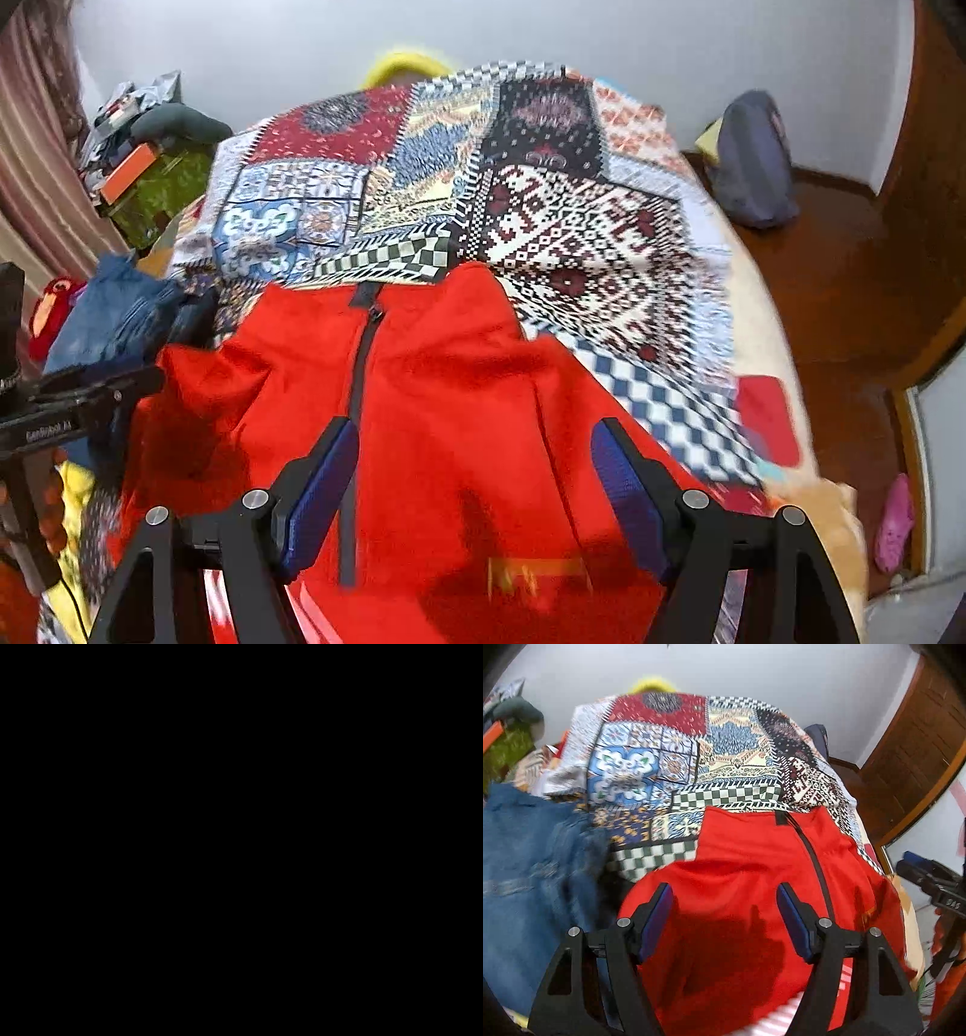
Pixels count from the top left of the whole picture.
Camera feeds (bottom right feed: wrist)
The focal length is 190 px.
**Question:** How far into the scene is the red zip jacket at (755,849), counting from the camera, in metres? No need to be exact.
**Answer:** 0.21m

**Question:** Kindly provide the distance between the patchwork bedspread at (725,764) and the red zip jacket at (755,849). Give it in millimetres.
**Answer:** 221mm

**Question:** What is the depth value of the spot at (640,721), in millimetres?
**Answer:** 300mm

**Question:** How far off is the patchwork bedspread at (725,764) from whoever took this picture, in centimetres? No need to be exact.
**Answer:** 35cm

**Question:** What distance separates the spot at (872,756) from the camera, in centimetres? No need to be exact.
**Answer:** 135cm

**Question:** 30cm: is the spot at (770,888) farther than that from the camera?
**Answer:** No

